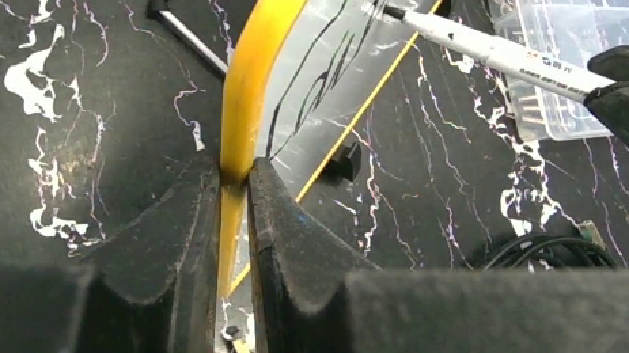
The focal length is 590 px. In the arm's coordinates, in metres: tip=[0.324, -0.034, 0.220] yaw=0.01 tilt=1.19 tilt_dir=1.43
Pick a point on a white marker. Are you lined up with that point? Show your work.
White marker: at (526, 64)
Spot straight below the gripper: (107, 220)
Offset right in the image ≈ 0.094 m
Offset up in the image ≈ 0.036 m
Image right, in the arm's axes = (cos(yaw), sin(yaw)) = (cos(0.01), sin(0.01)) = (1.000, 0.010)
Image up, in the arm's axes = (-sin(yaw), cos(yaw)) = (-0.010, 1.000)
Move = offset right × image right + offset up × image up = 0.094 × (1.000, 0.010) + 0.036 × (-0.010, 1.000) = (0.094, 0.037) m
Goal = tip + move = (0.324, -0.034) + (0.094, 0.037) = (0.418, 0.003) m
Distance to move = √(0.094² + 0.037²) = 0.101 m
Lined up (within 0.02 m)? 0.101 ≥ 0.02, so no
